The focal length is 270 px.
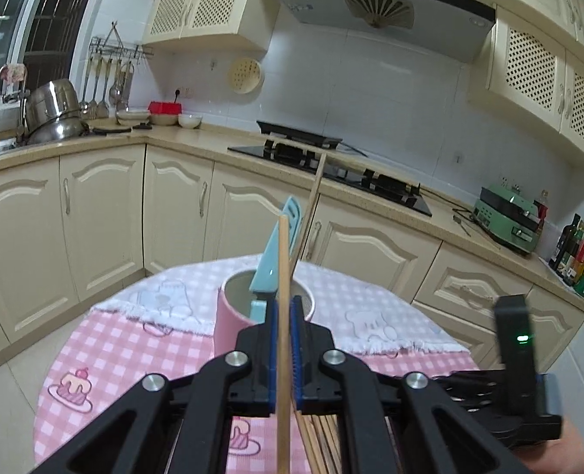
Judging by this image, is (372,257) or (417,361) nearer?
(417,361)

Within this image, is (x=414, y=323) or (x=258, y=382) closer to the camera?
(x=258, y=382)

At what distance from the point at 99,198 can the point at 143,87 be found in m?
0.971

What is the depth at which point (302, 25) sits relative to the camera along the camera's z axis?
111.2 centimetres

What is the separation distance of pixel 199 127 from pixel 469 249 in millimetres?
1582

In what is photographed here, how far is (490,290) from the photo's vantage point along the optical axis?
0.683m

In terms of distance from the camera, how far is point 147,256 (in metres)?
1.252

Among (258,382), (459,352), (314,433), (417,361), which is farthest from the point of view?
(459,352)

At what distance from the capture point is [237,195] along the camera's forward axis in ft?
3.032

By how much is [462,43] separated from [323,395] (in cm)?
130.9

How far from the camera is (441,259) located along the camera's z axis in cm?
72.5

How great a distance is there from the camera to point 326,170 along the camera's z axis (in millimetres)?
922

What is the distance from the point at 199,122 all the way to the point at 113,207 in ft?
2.693

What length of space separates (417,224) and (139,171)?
1.133 meters

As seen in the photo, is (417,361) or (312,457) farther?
(417,361)

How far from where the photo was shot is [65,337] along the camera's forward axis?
2.556ft

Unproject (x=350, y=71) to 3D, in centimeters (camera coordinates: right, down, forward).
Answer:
(29.9, -82.9, 113.2)

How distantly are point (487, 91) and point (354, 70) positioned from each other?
2.183 feet

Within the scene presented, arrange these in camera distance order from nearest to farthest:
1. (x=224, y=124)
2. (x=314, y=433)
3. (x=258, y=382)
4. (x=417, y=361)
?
(x=258, y=382)
(x=314, y=433)
(x=417, y=361)
(x=224, y=124)

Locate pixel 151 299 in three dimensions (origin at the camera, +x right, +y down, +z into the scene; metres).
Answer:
(-0.183, 0.083, 0.309)

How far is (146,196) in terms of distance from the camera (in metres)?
1.110

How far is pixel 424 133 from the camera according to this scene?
3.633 feet

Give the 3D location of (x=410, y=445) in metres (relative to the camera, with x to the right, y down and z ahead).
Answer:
(0.032, 0.054, 0.049)
